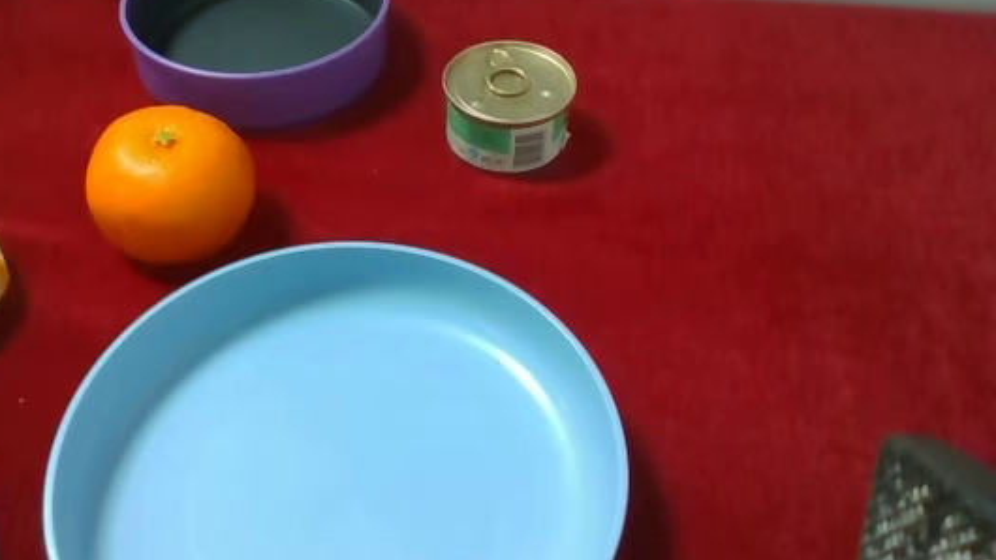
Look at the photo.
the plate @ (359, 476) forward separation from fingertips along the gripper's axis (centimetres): 24.5
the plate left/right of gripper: left
